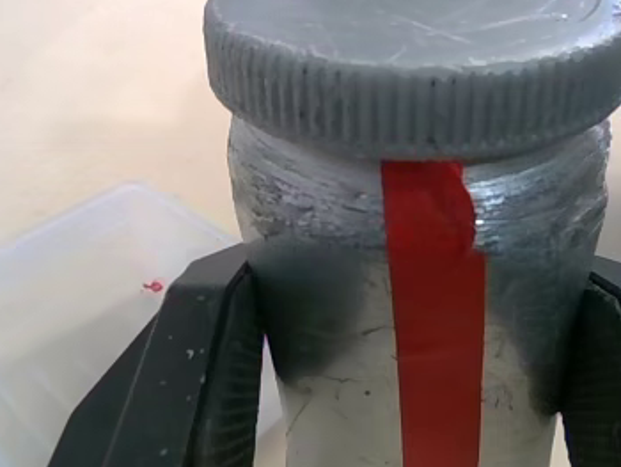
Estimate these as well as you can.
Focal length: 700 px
the jar at 424,380 z-depth (mm): 75
the surface at 456,393 depth value (mm): 76
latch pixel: can't see any latch
the surface at 220,363 ↔ the ribbed lid at 424,41 distance (mm): 37
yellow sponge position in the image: no yellow sponge visible
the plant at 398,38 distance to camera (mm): not in frame
